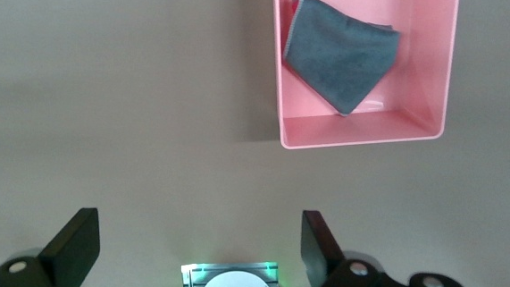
Is a left pan the correct fix for the bin seen at (367, 132) being off-centre? no
After spinning the image a half circle, would the cloth seen at (335, 61) lie left or right of centre? left
